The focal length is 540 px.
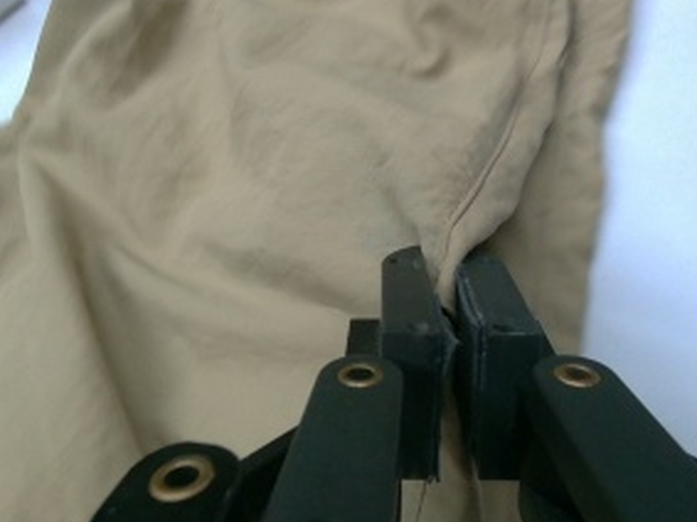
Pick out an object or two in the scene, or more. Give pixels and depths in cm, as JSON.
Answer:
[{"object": "shorts", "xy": [242, 210], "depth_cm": 17.8}]

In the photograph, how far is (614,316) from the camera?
138 mm

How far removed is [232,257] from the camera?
171 mm

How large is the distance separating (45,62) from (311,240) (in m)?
0.167

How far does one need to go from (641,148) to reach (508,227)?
0.056 m

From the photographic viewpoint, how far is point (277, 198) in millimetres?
175

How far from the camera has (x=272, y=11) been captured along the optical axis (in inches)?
8.84

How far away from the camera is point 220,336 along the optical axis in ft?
0.523

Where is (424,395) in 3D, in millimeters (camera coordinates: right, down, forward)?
(12, 21, 82)

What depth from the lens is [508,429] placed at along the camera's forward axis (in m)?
0.078

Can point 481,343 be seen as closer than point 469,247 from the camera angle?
Yes

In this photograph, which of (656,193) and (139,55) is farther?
(139,55)

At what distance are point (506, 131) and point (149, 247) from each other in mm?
125

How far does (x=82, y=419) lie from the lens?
5.73 inches

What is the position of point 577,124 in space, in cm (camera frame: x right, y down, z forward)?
(7.2, -4.3, 16.3)

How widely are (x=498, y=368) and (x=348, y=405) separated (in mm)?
24

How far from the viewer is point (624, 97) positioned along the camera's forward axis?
17.6cm

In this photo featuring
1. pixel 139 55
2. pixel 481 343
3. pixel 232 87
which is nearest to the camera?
pixel 481 343
